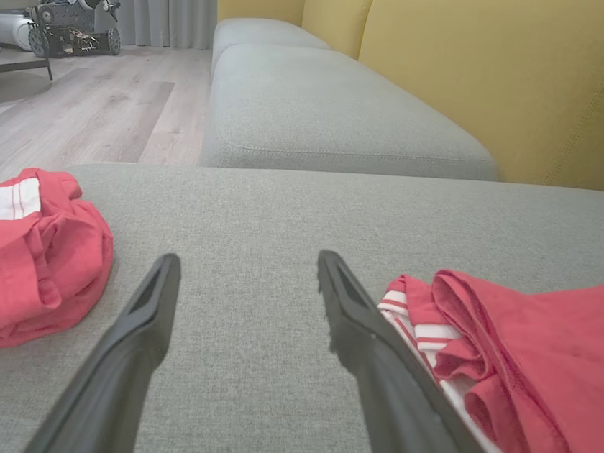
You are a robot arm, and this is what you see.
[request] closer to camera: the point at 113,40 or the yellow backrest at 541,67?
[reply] The yellow backrest at 541,67
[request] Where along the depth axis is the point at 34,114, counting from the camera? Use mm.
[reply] 1468 mm
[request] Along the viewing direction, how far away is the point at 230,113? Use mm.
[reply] 702 mm
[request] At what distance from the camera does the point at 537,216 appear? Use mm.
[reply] 422 mm
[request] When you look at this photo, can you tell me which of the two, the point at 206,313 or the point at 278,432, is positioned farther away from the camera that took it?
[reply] The point at 206,313
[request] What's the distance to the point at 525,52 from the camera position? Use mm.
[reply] 732 mm
